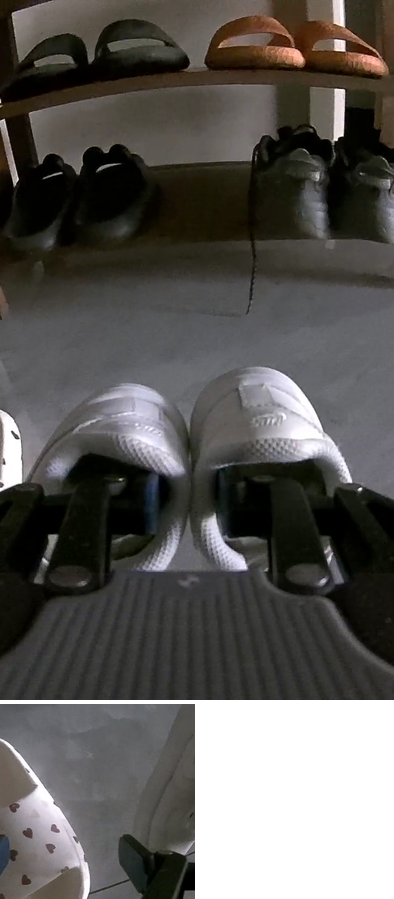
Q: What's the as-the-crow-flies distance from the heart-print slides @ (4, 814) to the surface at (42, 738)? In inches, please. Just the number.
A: 6.5
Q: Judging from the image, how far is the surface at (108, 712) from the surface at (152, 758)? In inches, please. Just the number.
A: 3.7
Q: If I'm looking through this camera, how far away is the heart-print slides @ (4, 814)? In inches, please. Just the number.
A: 9.1
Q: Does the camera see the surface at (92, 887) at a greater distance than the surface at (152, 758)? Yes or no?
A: No
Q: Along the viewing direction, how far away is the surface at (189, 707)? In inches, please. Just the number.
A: 7.6
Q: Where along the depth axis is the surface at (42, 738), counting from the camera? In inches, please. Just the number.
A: 14.3
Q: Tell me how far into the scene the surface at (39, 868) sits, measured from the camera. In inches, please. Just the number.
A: 9.6
